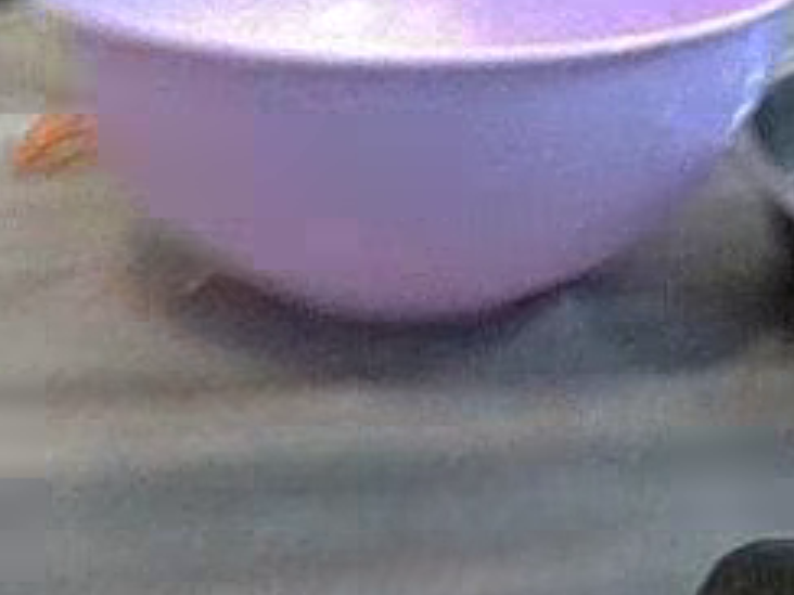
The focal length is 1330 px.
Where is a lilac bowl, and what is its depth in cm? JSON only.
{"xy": [408, 95], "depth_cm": 19.5}
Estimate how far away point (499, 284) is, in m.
0.23
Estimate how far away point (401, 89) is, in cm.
19.5
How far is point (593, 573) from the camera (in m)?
0.20
